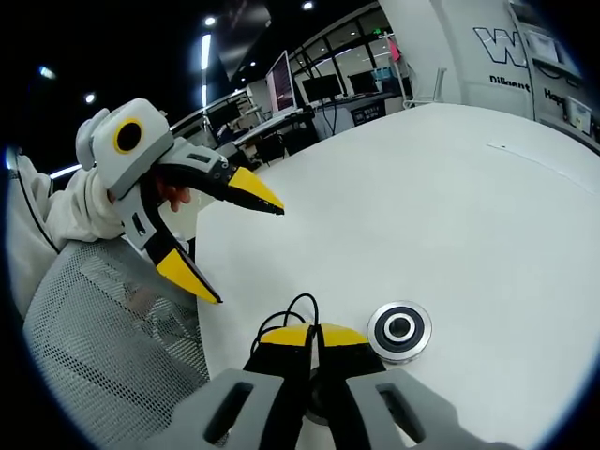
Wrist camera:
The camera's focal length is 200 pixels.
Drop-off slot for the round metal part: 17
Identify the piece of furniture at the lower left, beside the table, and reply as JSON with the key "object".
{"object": "mesh chair"}

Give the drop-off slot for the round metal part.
The drop-off slot for the round metal part is 17.

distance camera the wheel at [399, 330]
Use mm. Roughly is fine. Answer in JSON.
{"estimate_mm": 101}

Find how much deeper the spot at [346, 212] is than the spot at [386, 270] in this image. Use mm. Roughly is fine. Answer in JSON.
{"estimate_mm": 86}

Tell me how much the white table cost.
The photo can't show what the table cost, so I can't tell.

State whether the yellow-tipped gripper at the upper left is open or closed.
The gripper at the upper left is open, with its two yellow tips spread apart.

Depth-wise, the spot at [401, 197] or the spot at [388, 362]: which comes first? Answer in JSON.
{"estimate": "spot at [388, 362]"}

